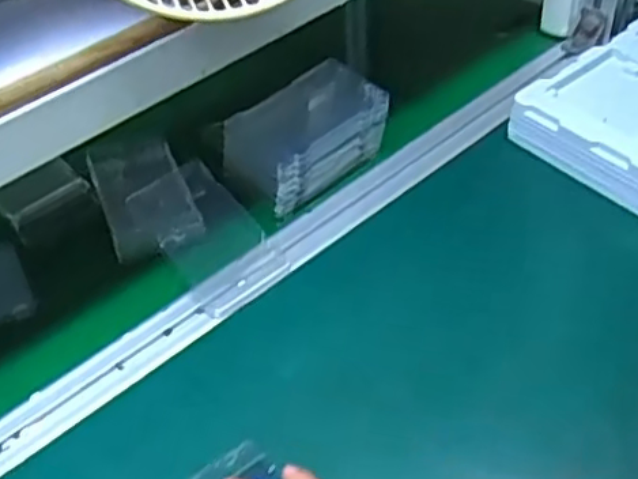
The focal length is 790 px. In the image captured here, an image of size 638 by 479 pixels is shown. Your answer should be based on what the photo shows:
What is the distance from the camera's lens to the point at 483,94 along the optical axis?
0.77 meters

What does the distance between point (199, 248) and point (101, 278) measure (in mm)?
86

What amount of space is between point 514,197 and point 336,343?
21.9 centimetres

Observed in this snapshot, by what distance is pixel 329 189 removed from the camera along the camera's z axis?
0.68m

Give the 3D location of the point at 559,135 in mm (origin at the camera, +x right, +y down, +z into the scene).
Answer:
(196, -85, 656)

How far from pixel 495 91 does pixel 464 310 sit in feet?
0.85

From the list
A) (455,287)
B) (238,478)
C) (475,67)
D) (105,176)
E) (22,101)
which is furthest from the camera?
(475,67)

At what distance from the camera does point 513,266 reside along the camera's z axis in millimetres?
647

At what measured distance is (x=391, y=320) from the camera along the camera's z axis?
59.4 centimetres

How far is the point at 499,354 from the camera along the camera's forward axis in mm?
579

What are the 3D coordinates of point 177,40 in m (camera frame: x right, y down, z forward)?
(-0.083, -0.116, 0.458)

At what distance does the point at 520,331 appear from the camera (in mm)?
594

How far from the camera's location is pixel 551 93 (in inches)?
27.22

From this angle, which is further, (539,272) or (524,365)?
(539,272)

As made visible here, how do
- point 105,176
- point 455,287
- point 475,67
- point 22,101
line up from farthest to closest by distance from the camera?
1. point 475,67
2. point 105,176
3. point 455,287
4. point 22,101

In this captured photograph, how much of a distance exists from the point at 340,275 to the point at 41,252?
249 millimetres

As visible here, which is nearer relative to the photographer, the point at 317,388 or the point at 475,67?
the point at 317,388

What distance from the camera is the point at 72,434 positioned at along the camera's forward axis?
0.53 m

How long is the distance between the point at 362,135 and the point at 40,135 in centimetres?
28.2

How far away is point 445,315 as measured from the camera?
0.61 meters

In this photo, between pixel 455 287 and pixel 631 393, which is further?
pixel 455 287

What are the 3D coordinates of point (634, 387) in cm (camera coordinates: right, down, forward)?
(21.8, 10.2, 55.8)

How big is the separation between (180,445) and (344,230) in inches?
9.21
